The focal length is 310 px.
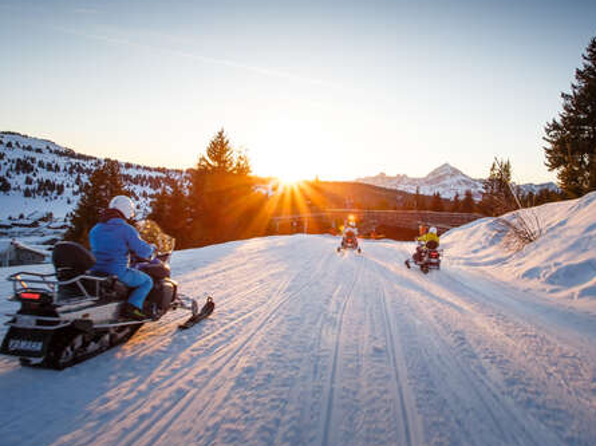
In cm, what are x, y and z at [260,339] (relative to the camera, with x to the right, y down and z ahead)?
(-47, 156, 450)

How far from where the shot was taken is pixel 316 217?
36001 millimetres

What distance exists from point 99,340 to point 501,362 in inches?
195

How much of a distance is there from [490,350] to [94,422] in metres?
4.44

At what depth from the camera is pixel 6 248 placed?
19.5m

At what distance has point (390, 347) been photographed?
14.0 ft

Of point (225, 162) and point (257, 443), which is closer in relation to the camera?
point (257, 443)

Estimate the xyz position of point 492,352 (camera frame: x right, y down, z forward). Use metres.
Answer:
(2.58, 1.68, 4.08)

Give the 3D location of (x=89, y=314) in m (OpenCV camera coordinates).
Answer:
(-2.32, 1.00, 3.86)

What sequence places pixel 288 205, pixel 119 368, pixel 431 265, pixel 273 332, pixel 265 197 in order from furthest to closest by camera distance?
pixel 288 205 > pixel 265 197 > pixel 431 265 > pixel 273 332 > pixel 119 368

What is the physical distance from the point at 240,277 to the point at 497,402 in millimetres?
6182

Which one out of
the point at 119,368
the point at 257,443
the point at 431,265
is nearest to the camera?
the point at 257,443

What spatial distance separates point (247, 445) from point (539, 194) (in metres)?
19.7

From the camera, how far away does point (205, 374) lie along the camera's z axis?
3.60 metres

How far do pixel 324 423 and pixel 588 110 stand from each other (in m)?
25.6

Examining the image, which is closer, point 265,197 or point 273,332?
point 273,332

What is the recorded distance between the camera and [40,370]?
146 inches

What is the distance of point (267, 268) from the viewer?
9577 millimetres

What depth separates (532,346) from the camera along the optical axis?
4.28m

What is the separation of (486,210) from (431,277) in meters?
22.4

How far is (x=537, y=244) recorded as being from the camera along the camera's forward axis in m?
9.18

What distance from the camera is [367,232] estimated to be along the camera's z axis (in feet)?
122

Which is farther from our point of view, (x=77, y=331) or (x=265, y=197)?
(x=265, y=197)
